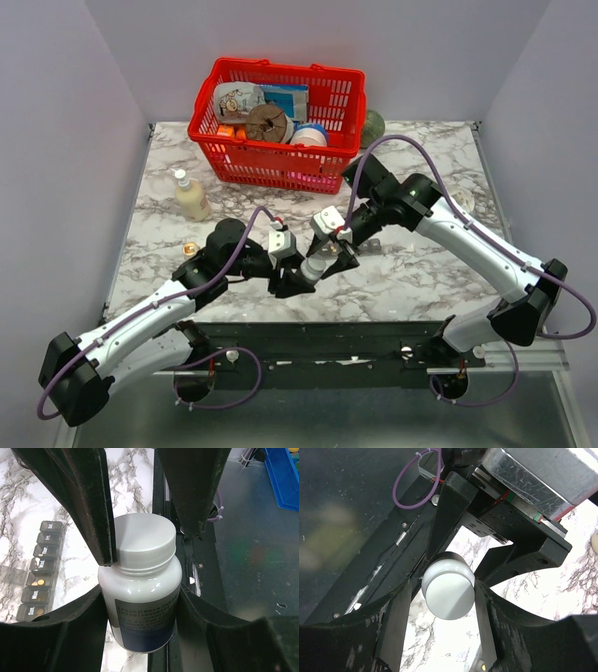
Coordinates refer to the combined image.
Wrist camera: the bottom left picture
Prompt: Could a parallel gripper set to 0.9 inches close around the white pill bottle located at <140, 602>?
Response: no

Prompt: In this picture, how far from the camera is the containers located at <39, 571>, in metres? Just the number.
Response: 0.317

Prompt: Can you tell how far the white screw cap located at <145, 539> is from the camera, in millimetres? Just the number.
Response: 86

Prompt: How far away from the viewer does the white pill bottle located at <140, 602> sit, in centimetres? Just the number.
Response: 9.2

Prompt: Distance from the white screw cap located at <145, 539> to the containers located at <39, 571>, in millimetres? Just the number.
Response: 301

